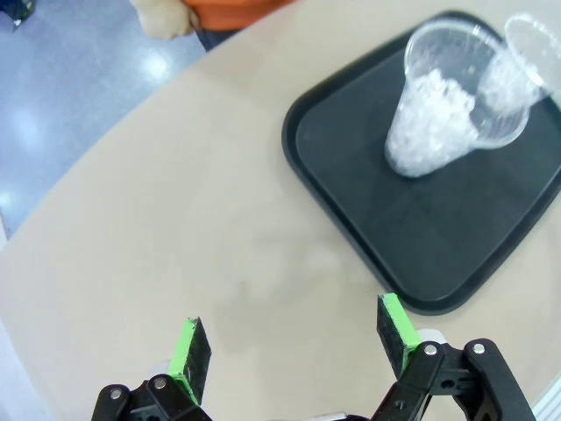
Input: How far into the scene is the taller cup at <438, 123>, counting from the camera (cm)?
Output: 16.8 cm.
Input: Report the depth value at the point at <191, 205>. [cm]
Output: 33.0 cm.
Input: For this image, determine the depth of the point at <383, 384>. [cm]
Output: 29.3 cm.
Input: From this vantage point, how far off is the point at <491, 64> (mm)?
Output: 171 mm.
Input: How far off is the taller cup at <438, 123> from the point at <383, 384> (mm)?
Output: 259 mm.
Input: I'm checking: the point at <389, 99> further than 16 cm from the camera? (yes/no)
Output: Yes.
